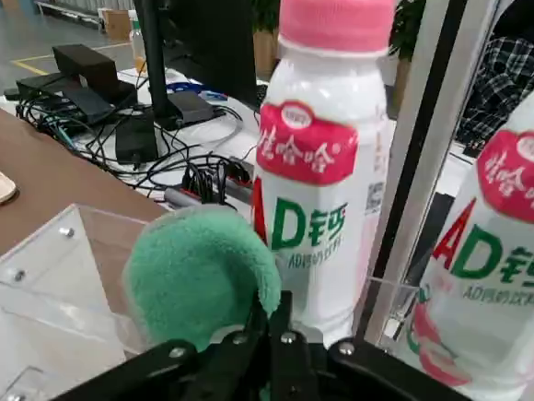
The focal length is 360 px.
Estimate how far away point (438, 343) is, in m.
0.171
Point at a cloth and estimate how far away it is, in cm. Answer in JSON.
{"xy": [201, 273], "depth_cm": 14.6}
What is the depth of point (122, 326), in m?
0.204
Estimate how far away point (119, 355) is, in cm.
37.5
